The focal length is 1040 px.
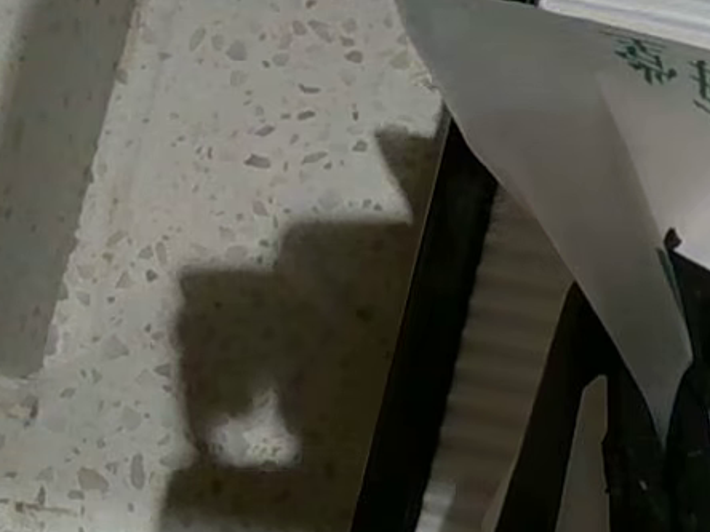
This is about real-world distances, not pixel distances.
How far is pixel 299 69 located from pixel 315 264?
4.6 cm

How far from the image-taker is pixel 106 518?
22.3 centimetres

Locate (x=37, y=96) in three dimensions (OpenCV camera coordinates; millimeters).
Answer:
(-59, -32, 216)

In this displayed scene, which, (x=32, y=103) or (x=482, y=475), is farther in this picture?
(x=32, y=103)

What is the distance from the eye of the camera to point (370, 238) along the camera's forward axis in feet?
0.75

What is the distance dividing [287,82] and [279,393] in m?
0.07

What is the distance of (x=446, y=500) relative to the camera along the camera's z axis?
149 mm

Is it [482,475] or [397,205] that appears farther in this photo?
[397,205]

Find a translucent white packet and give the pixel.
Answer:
(642, 131)

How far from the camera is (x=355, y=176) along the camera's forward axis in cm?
23.3

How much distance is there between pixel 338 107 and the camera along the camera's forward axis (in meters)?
0.24

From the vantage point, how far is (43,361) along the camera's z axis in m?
0.23

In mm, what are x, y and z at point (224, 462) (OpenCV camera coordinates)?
(-26, 41, 222)

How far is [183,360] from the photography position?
0.750 feet

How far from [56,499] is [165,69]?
0.10m

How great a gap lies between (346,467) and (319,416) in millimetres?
12

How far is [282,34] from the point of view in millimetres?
245
